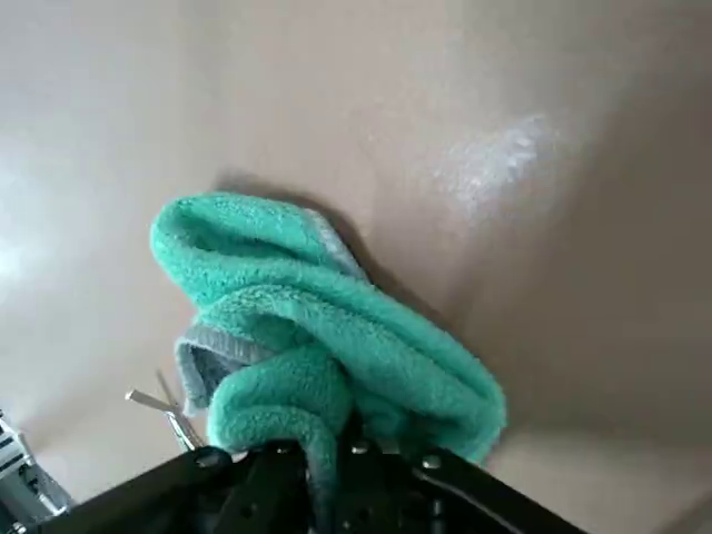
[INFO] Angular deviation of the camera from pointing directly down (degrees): 41
